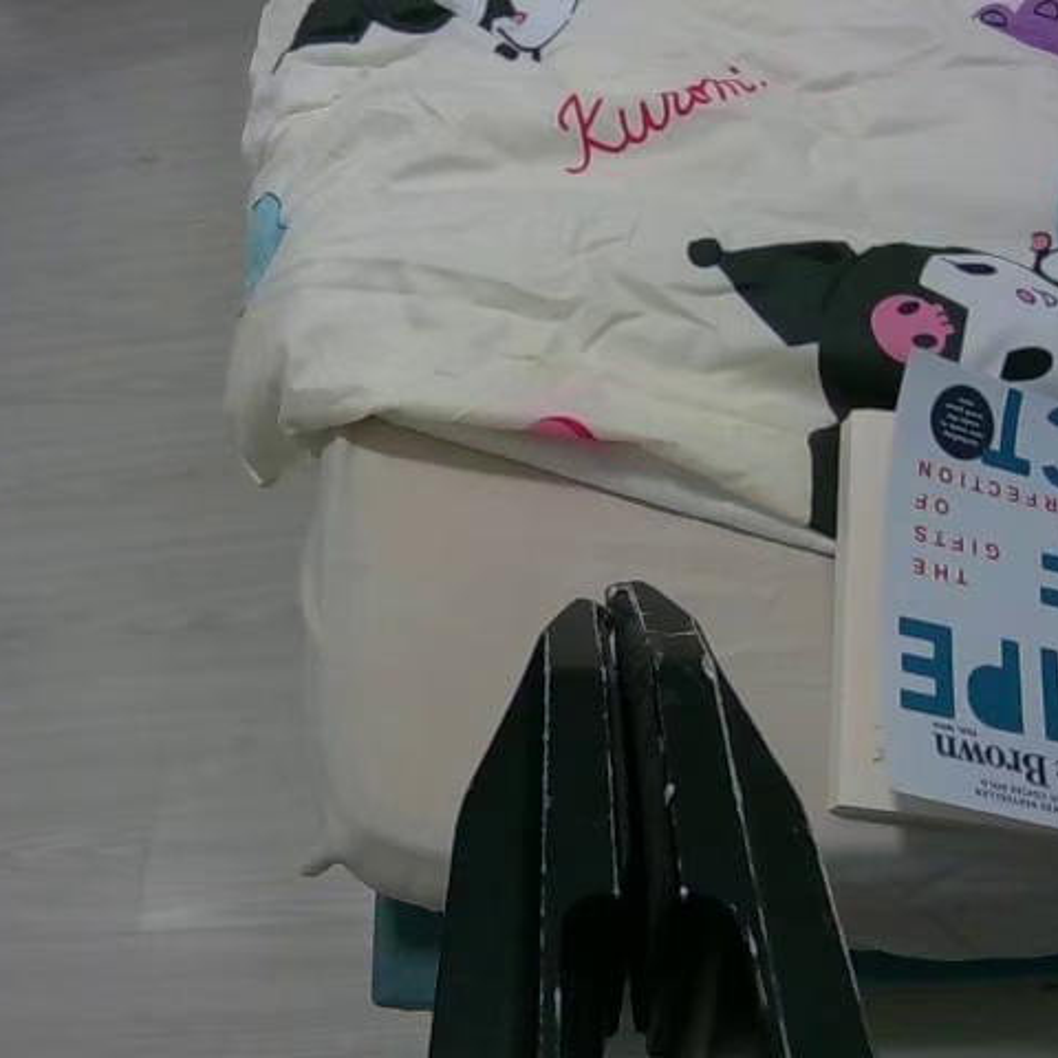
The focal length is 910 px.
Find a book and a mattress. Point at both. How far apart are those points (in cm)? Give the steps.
Book: at (1012, 688), depth ≈ 35.9 cm
Mattress: at (444, 549), depth ≈ 45.7 cm
Gap across the image ≈ 24.3 cm
Depth gap = 45.7 − 35.9 = 9.8 cm
Total distance = √(gap across the image² + depth gap²) = √(24.3² + 9.8²) = 26.2 cm
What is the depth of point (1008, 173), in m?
0.468
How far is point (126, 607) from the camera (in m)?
0.898
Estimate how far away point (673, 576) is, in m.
0.433
